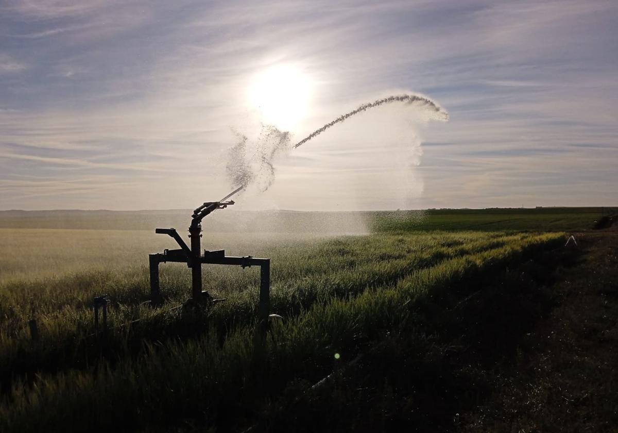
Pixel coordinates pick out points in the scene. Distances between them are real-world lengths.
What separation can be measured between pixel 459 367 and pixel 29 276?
50.2 feet

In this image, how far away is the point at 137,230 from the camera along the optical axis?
2409 inches

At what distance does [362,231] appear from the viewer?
2483 inches

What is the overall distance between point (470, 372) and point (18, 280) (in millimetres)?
13899

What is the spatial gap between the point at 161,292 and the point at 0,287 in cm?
545

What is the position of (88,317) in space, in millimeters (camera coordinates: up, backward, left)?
(-1639, -7566, 3574)

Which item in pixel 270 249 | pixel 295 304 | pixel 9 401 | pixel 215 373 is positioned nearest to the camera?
pixel 9 401

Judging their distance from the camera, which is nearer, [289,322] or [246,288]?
[289,322]

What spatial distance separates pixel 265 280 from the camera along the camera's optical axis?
300 inches

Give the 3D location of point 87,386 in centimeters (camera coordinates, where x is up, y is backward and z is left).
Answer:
(-163, -446, 211)

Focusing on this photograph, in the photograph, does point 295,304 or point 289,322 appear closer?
point 289,322

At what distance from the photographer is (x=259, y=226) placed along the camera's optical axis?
78.6 m

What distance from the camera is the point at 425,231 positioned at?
56.0 m

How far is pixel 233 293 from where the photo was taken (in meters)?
10.3

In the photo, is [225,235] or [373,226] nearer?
[225,235]

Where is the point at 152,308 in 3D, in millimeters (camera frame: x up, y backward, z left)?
(-1653, -8398, 2810)

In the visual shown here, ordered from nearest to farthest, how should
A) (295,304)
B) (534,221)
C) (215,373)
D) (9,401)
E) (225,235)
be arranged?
1. (9,401)
2. (215,373)
3. (295,304)
4. (225,235)
5. (534,221)

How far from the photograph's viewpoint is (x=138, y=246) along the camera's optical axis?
104 feet

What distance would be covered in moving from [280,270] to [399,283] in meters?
5.17

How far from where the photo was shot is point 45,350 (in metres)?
6.18

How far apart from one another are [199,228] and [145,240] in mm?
31866

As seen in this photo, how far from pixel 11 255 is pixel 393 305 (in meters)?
23.4

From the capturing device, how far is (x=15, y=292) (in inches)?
474
